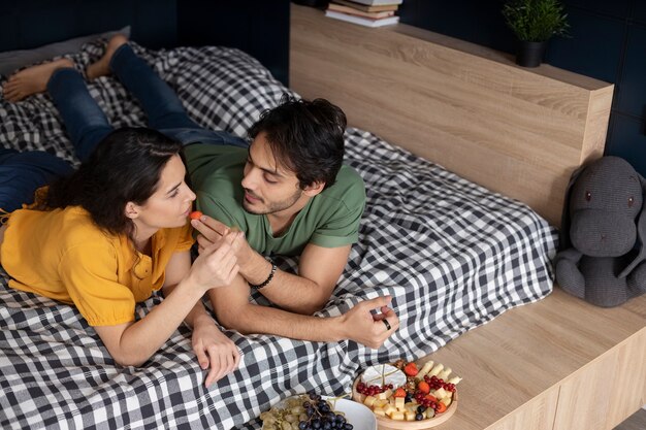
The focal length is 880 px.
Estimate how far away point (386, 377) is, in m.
1.88
